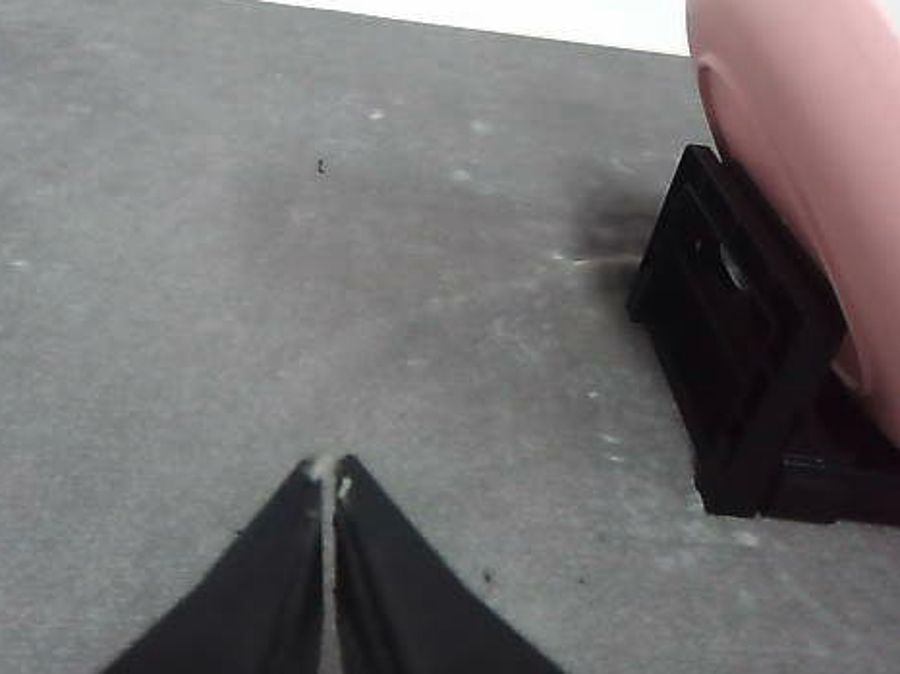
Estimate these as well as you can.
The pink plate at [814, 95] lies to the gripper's right.
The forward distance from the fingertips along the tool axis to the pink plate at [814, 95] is 11.9 cm.
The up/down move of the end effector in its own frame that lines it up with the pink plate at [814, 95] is 3.6 cm up.
